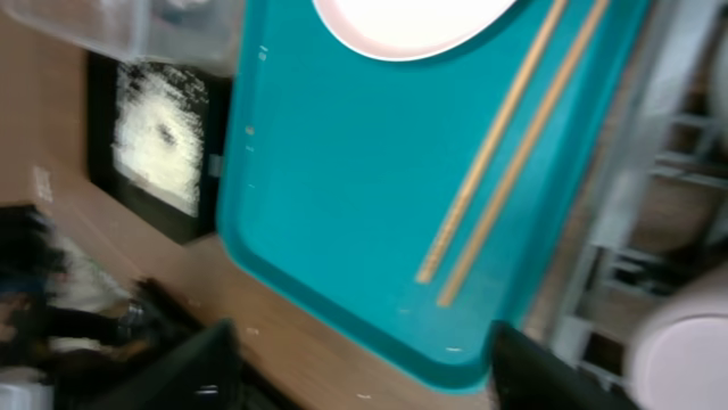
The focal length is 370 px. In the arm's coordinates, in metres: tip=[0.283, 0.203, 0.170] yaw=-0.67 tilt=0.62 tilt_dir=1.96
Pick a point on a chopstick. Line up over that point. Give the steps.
Chopstick: at (489, 215)
Spot straight below the gripper: (502, 225)
Gap right in the picture: about -0.009 m
Gap up in the picture: about 0.006 m
Picture right, in the arm's axes = (cos(yaw), sin(yaw)) = (cos(-0.67), sin(-0.67)) = (0.784, -0.621)
Picture up, in the arm's axes = (-sin(yaw), cos(yaw)) = (0.621, 0.784)
Move = gap right * picture right + gap up * picture up = -0.009 * (0.784, -0.621) + 0.006 * (0.621, 0.784) = (-0.003, 0.010) m
Goal = tip + move = (0.283, 0.203) + (-0.003, 0.010) = (0.280, 0.213) m
Distance to move = sqrt((-0.003)^2 + 0.010^2) = 0.010 m
Lined up already (within 0.02 m)? 0.010 < 0.02, so yes
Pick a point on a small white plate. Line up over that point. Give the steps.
Small white plate: at (395, 30)
Spot straight below the gripper: (502, 225)
Gap right in the picture: about -0.083 m
Gap up in the picture: about 0.135 m
Picture right, in the arm's axes = (cos(yaw), sin(yaw)) = (cos(-0.67), sin(-0.67)) = (0.784, -0.621)
Picture up, in the arm's axes = (-sin(yaw), cos(yaw)) = (0.621, 0.784)
Move = gap right * picture right + gap up * picture up = -0.083 * (0.784, -0.621) + 0.135 * (0.621, 0.784) = (0.019, 0.157) m
Goal = tip + move = (0.283, 0.203) + (0.019, 0.157) = (0.302, 0.360) m
Distance to move = sqrt(0.019^2 + 0.157^2) = 0.158 m
Lined up already (within 0.02 m)? 0.158 >= 0.02, so no
